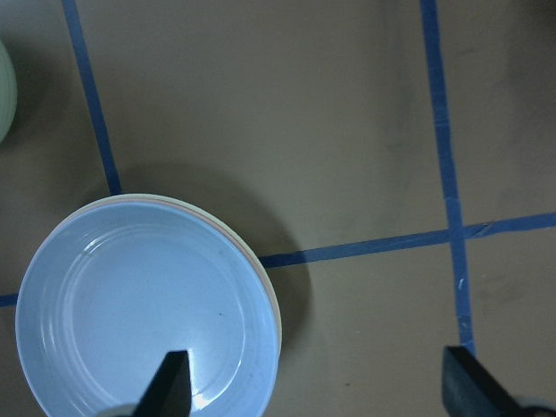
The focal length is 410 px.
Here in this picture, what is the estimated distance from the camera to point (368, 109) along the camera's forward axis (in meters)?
0.281

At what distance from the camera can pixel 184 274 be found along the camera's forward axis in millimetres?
316

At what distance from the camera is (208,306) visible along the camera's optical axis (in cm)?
31.8

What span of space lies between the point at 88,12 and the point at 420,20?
232 millimetres

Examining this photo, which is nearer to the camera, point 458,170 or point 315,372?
point 458,170

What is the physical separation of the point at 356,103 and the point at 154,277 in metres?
0.199

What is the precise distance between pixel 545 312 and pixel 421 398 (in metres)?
0.112

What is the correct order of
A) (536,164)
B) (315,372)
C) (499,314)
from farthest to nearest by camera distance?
(315,372)
(499,314)
(536,164)

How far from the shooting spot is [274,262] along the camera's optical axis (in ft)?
1.032

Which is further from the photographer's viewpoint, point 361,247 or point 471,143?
point 361,247

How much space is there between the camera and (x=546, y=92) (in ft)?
0.859

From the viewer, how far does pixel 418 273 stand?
0.298 m

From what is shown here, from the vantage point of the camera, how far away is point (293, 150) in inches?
11.60

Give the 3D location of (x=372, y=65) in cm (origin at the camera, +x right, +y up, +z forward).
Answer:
(6.4, 9.6, 27.5)

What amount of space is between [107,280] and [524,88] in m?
0.330

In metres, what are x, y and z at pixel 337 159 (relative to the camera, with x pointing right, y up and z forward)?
(0.042, 0.035, 0.291)

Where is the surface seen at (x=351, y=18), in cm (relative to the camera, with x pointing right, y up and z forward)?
(4.8, 12.6, 27.1)

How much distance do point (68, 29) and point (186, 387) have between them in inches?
10.94

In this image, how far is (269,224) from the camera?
1.011 ft

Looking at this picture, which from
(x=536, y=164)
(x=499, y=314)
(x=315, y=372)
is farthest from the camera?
(x=315, y=372)

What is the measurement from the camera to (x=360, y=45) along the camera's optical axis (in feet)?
0.897

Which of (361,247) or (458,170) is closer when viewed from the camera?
(458,170)

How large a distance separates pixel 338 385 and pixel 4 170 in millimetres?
317
